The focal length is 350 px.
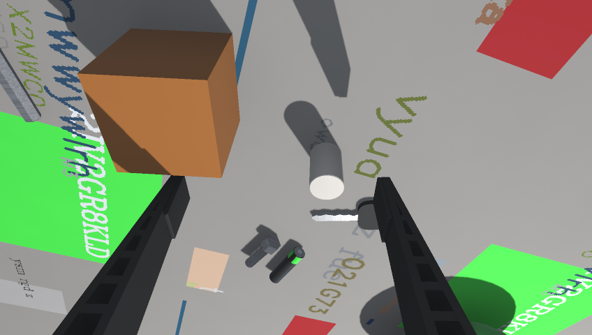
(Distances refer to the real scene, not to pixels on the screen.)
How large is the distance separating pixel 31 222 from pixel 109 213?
70 mm

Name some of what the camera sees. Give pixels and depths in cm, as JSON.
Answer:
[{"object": "cylinder", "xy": [326, 172], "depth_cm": 19.1}, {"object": "battery", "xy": [287, 264], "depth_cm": 28.1}, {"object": "key", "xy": [361, 216], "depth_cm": 24.8}, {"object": "bolt", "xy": [267, 248], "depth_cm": 26.4}, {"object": "block", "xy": [166, 101], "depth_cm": 14.1}]

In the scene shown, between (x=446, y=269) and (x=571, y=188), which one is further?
(x=446, y=269)

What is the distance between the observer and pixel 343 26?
167 millimetres

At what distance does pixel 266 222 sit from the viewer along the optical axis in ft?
0.866

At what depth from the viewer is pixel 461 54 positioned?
17.3 centimetres

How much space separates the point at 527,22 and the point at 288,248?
21.3cm

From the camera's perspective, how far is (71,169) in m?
0.238

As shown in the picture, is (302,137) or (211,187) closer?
(302,137)

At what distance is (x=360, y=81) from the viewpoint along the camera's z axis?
185 mm

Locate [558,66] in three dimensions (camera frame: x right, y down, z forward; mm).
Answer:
(132, -50, 175)

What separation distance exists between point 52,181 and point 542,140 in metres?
0.320

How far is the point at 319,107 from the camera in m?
0.197

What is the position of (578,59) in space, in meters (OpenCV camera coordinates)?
(0.139, -0.053, 0.172)

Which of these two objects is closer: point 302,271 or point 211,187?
point 211,187

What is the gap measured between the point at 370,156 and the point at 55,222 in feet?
0.820

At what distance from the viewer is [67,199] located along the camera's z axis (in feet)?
0.849

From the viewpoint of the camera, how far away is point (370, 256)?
28.4 cm
